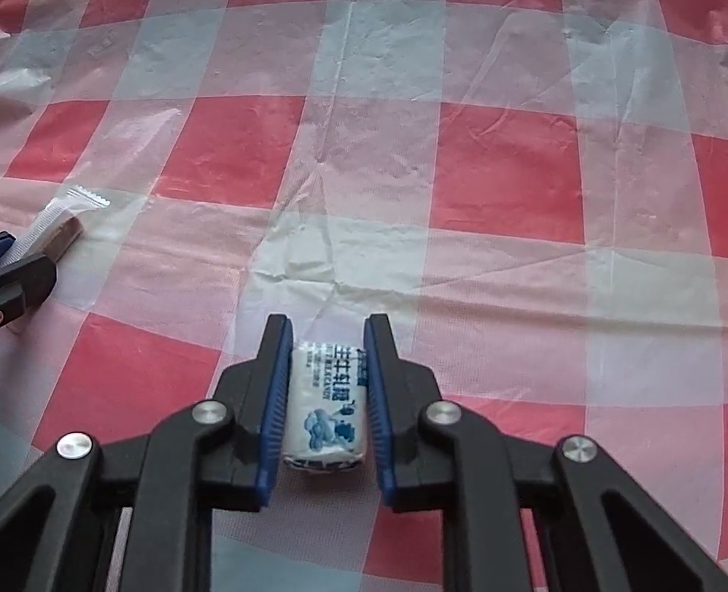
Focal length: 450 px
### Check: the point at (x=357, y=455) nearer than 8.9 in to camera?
yes

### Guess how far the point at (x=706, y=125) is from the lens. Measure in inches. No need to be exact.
Around 6 in.

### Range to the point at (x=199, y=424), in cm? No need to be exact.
The depth is 8 cm.

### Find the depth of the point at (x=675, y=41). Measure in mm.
Somewhere near 150 mm.

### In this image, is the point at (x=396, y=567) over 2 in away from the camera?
yes

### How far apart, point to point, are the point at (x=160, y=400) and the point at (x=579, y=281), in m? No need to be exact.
Straight line: 0.14 m.

